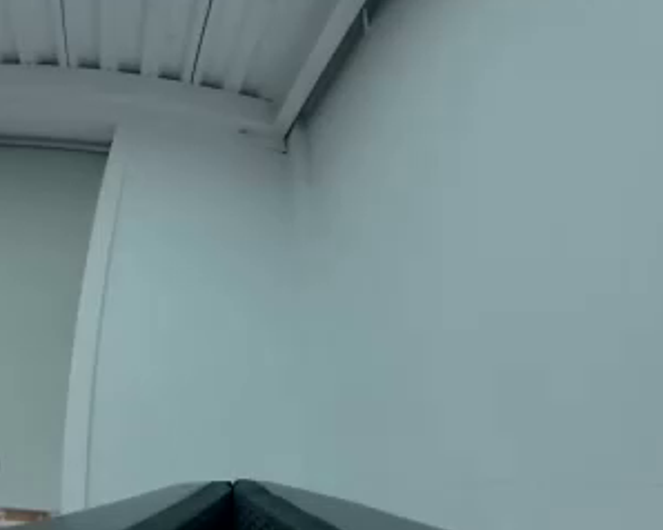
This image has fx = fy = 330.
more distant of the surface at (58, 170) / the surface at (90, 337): surface at (58, 170)
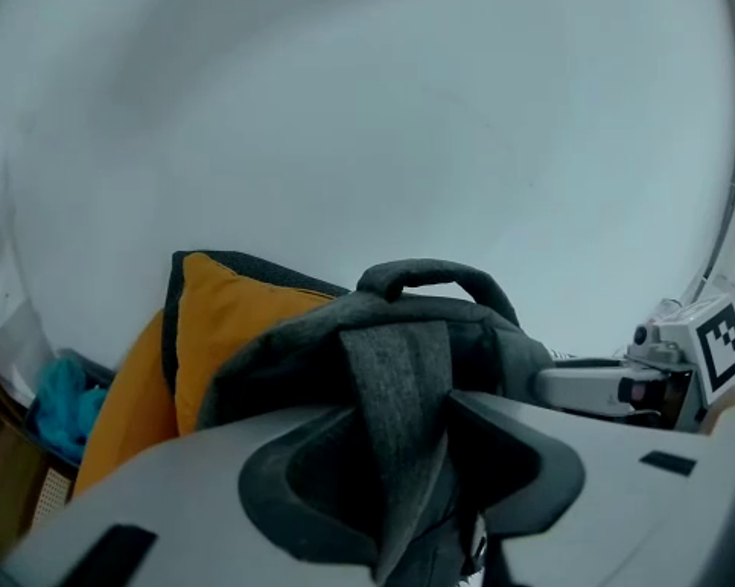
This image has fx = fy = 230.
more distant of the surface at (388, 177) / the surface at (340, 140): surface at (388, 177)
